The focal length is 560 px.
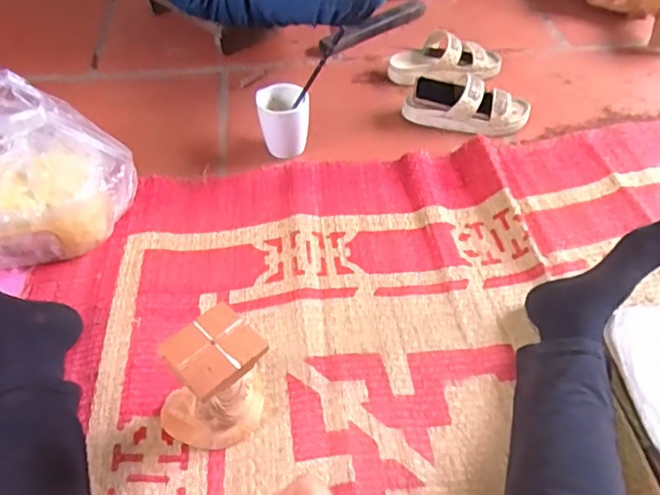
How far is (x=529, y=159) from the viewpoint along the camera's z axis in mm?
958

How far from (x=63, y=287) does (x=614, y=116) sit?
96.7 cm

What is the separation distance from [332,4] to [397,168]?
0.305 metres

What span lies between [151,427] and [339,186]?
464 mm

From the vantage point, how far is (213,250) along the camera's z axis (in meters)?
0.818

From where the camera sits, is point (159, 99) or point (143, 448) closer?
point (143, 448)

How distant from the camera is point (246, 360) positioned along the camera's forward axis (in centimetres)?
51.4

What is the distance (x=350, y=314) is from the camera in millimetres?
749

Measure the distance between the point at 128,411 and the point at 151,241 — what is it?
10.19 inches

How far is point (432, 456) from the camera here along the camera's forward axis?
2.060 feet

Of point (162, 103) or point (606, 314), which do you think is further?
point (162, 103)

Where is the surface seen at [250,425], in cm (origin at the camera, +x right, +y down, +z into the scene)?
(-8.9, 20.1, 63.7)

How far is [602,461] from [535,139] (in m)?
0.602

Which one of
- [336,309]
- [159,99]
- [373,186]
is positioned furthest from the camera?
[159,99]

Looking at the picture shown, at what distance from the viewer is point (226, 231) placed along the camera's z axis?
0.842 m

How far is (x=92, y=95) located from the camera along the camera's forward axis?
40.50 inches

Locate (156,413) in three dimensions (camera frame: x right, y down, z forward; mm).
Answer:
(-197, 188, 641)

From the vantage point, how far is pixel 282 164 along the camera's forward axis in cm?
94.2

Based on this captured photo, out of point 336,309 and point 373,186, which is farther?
point 373,186

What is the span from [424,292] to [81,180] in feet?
1.599

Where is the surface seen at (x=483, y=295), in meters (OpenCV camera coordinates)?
(0.208, 0.066, 0.767)

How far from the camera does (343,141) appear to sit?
998mm

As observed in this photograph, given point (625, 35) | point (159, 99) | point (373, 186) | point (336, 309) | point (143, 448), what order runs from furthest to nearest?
point (625, 35) > point (159, 99) > point (373, 186) > point (336, 309) > point (143, 448)
